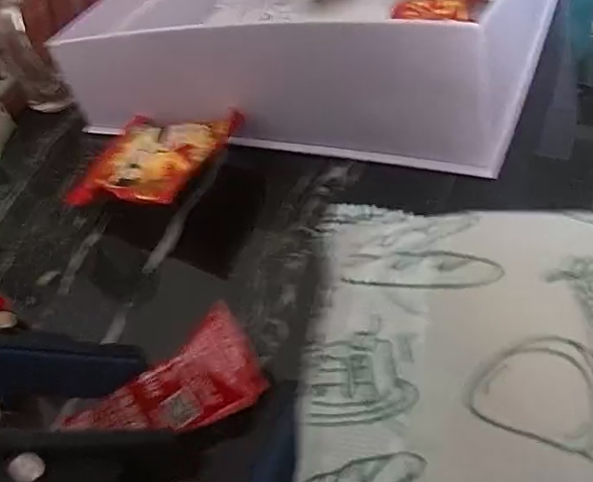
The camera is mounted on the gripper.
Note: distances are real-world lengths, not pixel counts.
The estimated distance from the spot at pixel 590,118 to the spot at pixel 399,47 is 3.4 inches.
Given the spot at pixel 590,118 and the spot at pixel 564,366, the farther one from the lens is the spot at pixel 590,118.
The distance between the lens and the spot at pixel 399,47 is 6.1 inches.
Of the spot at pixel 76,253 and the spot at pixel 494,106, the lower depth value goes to the spot at pixel 494,106.
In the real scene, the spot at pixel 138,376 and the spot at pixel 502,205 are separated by 5.0 inches, point to point.
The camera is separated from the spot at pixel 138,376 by 6.0 inches.
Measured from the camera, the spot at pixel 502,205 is 6.6 inches away.
